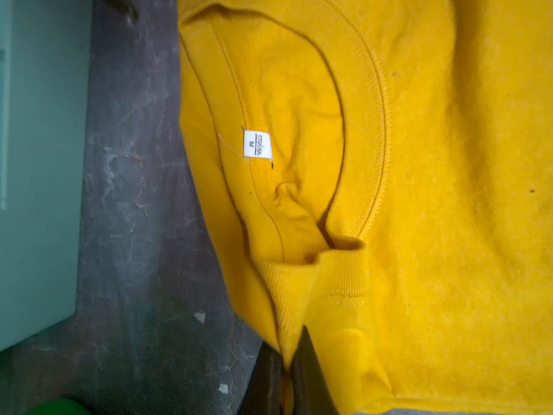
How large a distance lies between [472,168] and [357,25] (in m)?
0.087

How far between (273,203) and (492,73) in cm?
11.5

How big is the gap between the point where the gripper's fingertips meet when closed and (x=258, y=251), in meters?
0.035

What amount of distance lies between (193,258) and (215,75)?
0.352 ft

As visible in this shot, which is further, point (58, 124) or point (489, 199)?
point (58, 124)

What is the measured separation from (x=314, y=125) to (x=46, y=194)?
172 millimetres

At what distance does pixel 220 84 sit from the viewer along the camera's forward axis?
12.8 cm

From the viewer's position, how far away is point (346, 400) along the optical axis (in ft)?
0.374

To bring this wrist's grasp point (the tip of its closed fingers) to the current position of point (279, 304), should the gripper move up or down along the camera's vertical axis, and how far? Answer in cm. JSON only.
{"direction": "up", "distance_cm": 1.8}

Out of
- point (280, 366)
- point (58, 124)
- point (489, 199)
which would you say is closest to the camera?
point (280, 366)

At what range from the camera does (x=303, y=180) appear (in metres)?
0.123

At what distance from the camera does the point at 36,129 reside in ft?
0.473

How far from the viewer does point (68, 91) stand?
15.8 centimetres

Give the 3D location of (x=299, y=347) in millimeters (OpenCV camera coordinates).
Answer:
(8, 44, 79)

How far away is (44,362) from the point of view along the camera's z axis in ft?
0.637

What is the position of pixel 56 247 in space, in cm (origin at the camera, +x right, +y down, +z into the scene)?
(-14.9, 2.5, 16.4)

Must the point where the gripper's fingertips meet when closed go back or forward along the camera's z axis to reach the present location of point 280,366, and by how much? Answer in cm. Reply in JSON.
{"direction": "back", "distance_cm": 2.0}

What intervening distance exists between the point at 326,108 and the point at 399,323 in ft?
0.366

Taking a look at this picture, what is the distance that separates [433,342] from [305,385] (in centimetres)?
9.0

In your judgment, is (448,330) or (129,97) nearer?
(448,330)

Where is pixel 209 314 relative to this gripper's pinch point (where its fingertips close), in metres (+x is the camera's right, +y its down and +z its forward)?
(-0.049, 0.017, 0.063)

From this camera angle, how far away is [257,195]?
0.386 feet

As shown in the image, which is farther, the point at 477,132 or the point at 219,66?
the point at 219,66

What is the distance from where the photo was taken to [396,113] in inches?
4.49

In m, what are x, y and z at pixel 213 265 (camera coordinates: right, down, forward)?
(-0.041, 0.036, 0.156)

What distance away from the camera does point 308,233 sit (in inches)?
4.58

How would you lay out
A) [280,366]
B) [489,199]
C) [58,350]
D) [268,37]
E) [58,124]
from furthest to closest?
[58,350], [58,124], [268,37], [489,199], [280,366]
